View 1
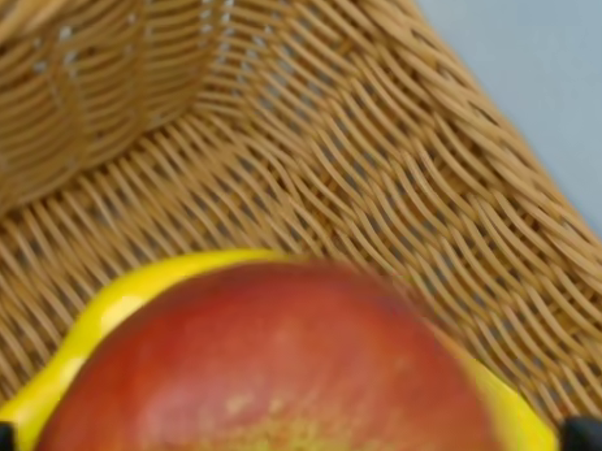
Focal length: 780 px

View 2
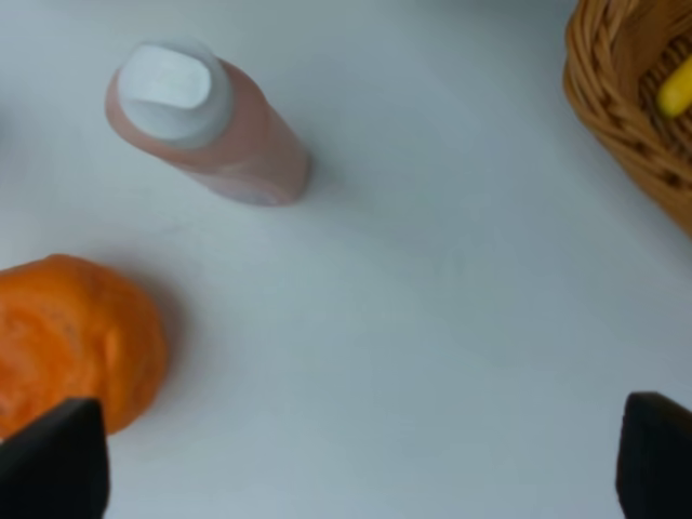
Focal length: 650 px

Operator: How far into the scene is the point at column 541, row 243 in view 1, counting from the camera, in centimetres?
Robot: roughly 21.0 cm
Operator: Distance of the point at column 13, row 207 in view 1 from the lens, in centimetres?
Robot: roughly 21.0 cm
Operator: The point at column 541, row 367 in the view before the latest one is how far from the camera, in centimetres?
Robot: roughly 22.7 cm
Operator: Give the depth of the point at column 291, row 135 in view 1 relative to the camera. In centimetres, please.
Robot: roughly 24.1 cm
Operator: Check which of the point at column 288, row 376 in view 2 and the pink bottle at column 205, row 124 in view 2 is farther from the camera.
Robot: the point at column 288, row 376 in view 2
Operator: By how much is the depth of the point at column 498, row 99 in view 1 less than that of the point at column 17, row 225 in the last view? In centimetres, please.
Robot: 5.8 cm
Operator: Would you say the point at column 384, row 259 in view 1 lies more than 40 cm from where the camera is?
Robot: no
